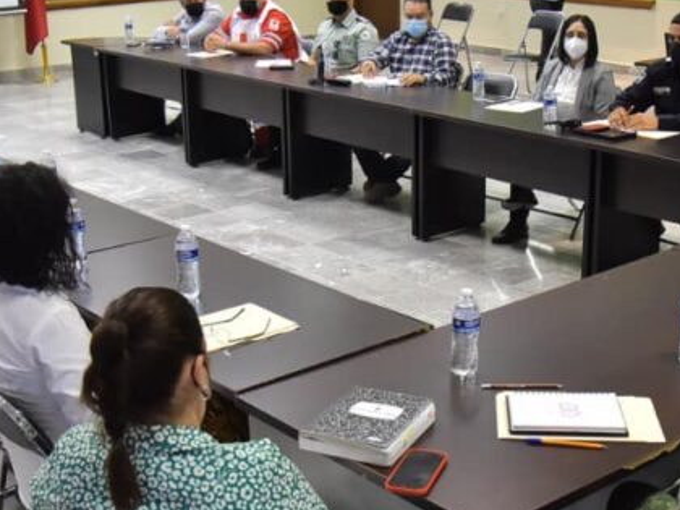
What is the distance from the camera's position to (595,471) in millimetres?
2023

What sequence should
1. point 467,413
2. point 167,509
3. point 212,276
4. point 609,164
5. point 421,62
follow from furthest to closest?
point 421,62
point 609,164
point 212,276
point 467,413
point 167,509

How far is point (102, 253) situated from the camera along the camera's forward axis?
3.40 metres

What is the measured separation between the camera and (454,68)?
6.55 metres

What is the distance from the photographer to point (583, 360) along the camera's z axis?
2.54m

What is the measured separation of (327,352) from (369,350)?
10 centimetres

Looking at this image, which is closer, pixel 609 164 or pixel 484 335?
pixel 484 335

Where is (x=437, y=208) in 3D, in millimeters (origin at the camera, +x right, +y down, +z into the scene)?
(520, -249, 5745)

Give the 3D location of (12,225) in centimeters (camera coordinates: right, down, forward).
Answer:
(-70, -6, 235)

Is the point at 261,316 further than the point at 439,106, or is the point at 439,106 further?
the point at 439,106

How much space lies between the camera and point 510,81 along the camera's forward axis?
5.85 m

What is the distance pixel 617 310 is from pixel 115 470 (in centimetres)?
164

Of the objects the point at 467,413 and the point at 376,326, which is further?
the point at 376,326

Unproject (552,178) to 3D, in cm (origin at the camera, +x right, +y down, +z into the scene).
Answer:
(100, -36, 507)

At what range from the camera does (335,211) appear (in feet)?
20.6

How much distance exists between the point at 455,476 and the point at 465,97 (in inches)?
161

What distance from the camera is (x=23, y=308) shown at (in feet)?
7.92

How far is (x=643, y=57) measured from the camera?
9.85 meters

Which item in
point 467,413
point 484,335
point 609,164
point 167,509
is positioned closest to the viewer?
point 167,509

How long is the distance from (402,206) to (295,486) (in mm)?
4678

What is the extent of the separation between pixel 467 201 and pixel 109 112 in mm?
3290

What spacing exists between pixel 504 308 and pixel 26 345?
1.23m

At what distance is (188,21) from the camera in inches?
315
